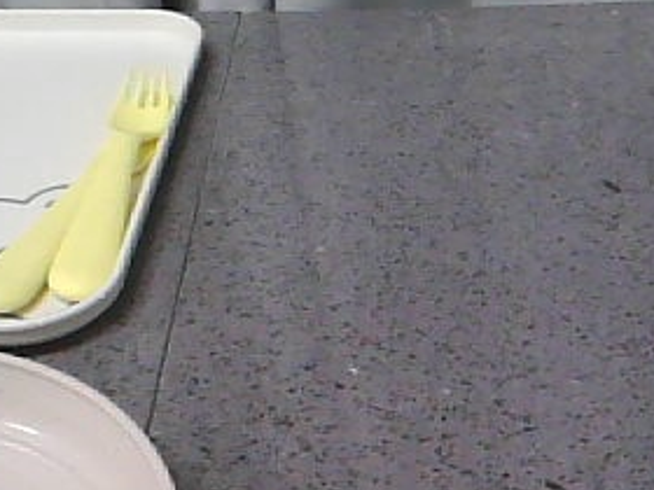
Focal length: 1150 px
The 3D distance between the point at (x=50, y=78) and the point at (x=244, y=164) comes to 12.9 cm.
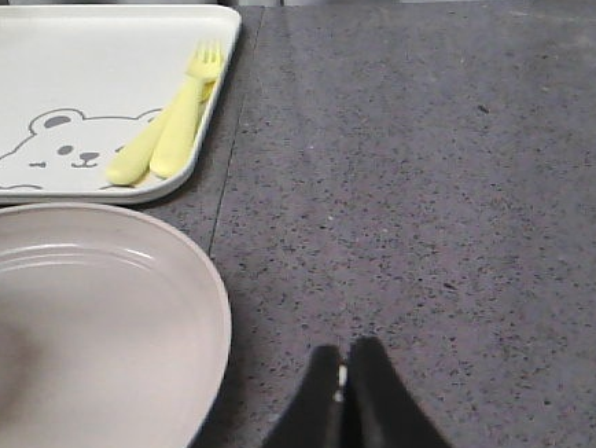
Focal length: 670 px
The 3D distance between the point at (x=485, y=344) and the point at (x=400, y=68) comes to 27.4 cm.
